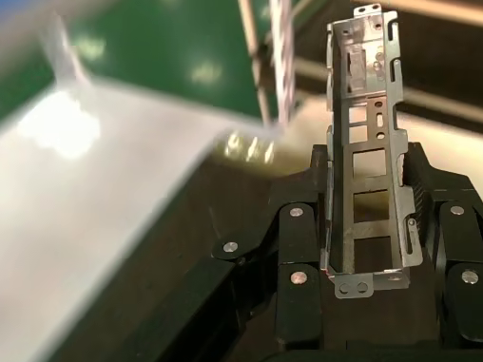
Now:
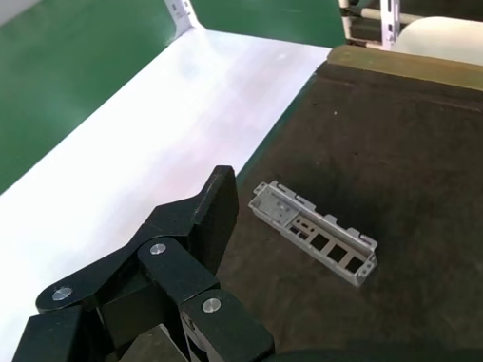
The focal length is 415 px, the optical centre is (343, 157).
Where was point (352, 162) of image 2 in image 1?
hidden
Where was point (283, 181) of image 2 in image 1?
hidden
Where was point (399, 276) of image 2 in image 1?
out of view
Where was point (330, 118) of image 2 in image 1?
[211, 218]
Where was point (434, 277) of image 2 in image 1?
out of view
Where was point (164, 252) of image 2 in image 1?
on the gripper
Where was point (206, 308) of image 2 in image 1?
on the gripper
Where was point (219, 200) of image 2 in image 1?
on the gripper
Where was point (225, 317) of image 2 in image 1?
on the gripper
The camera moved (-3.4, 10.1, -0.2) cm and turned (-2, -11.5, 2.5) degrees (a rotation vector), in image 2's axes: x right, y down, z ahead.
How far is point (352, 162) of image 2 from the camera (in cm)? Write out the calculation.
Same point in image 1: hidden, so can't triangulate
Estimated depth: about 43.0 cm
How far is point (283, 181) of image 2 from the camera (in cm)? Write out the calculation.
Same point in image 1: hidden, so can't triangulate
Estimated depth: about 43.2 cm
